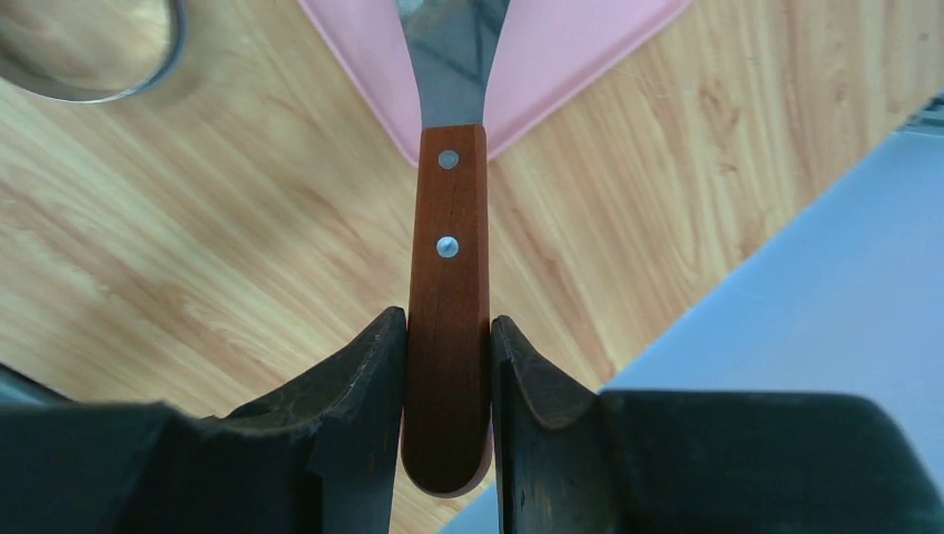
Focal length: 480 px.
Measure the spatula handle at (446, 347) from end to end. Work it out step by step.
Real size ≈ 11.0 cm
Endpoints: (446, 127), (446, 495)
Size in pixels = 495 - 127 = 368 px
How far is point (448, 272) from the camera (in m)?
0.143
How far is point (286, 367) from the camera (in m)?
0.289
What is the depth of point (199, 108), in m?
0.219
